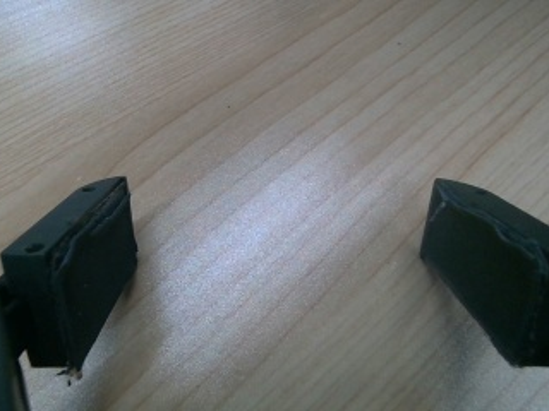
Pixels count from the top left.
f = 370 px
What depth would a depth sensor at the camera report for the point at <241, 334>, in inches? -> 3.8
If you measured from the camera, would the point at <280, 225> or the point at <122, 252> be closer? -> point at <122, 252>
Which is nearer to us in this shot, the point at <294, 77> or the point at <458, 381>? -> point at <458, 381>
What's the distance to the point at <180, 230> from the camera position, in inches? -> 4.2
